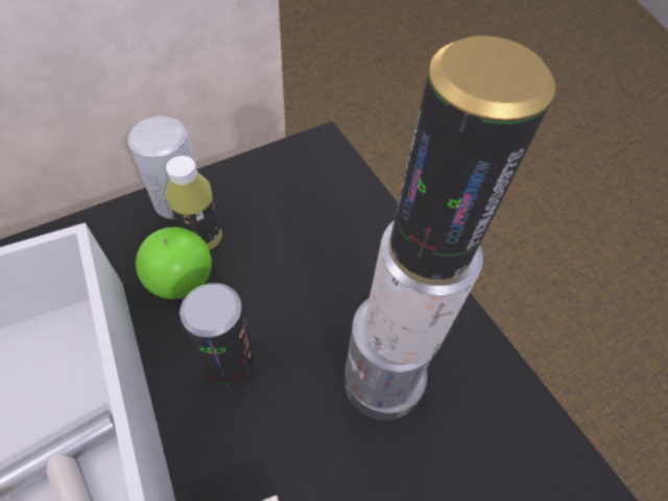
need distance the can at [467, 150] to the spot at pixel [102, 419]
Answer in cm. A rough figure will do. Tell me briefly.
Approximately 44 centimetres.
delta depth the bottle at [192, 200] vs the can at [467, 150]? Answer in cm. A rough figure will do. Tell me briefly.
Around 34 centimetres, I think.
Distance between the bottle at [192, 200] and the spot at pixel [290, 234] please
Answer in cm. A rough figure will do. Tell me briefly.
Approximately 14 centimetres.
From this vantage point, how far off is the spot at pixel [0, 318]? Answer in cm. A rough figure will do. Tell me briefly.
Roughly 54 centimetres from the viewpoint.
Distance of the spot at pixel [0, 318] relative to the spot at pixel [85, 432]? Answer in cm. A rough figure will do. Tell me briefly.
About 18 centimetres apart.
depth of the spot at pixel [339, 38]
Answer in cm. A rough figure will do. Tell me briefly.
Looks like 207 centimetres.
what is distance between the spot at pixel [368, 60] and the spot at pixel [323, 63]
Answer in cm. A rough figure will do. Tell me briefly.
About 19 centimetres apart.
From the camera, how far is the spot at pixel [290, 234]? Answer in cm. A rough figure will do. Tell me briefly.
Around 65 centimetres.
